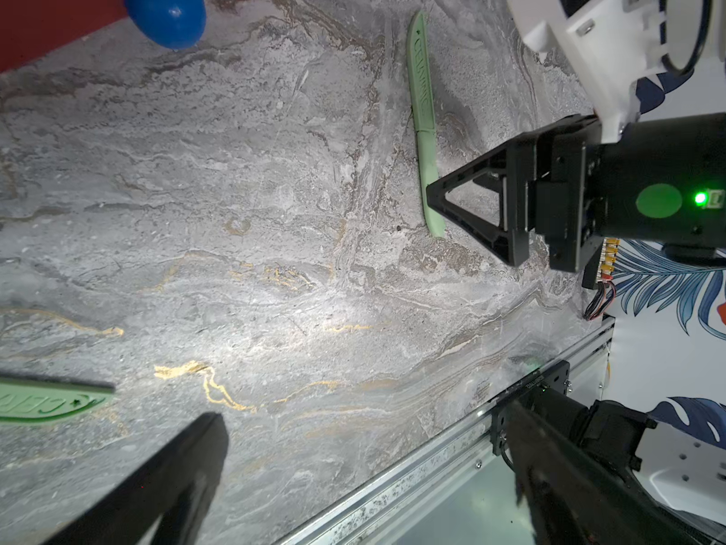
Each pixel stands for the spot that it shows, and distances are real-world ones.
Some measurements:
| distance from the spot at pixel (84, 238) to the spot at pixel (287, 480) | 22 centimetres. |
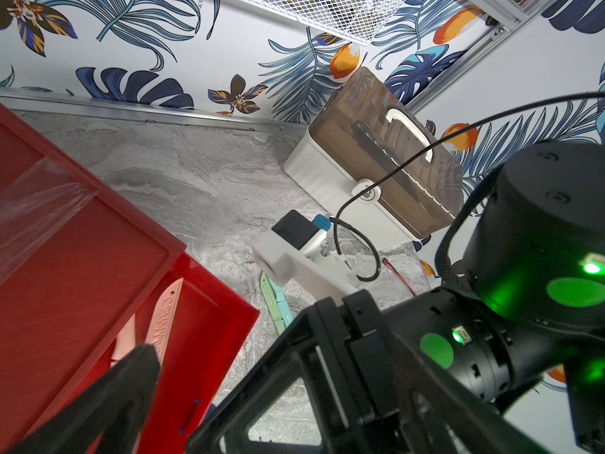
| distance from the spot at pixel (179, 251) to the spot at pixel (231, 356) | 10 centimetres. |
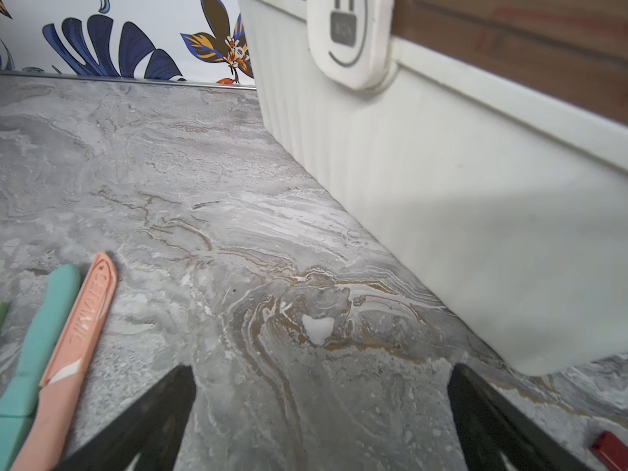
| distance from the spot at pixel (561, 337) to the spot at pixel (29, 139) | 51 centimetres. |
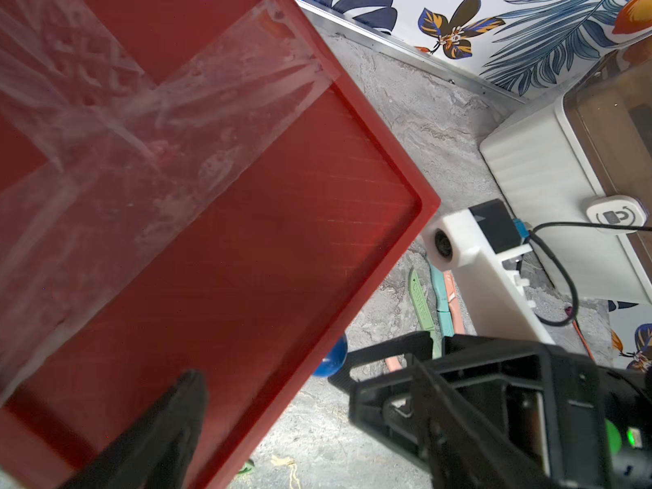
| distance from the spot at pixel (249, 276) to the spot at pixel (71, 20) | 11 centimetres. |
